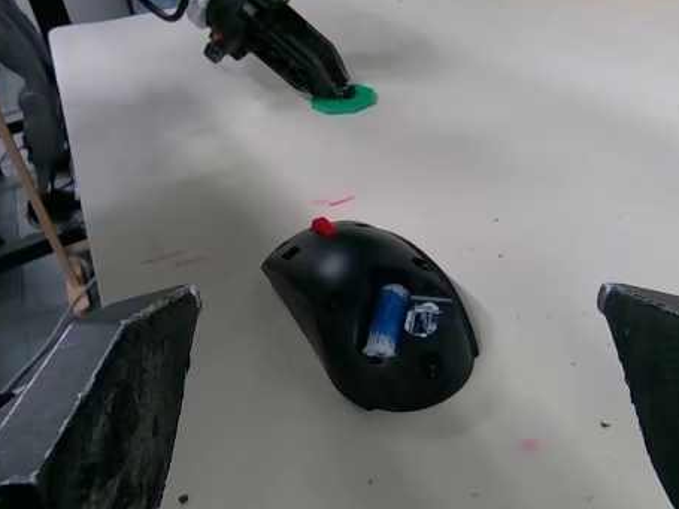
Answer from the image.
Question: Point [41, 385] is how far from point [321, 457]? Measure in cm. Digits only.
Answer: 14.6

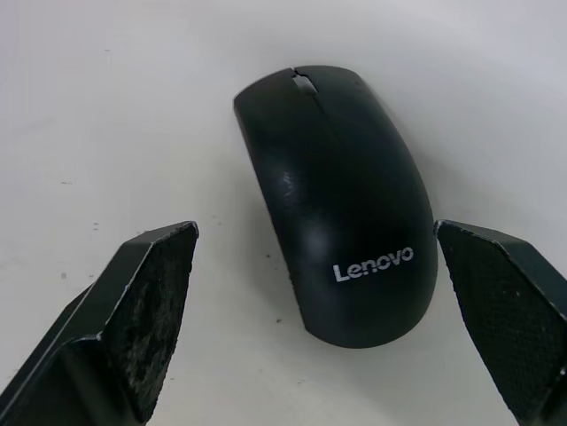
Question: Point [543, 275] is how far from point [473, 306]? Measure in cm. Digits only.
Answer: 2.2

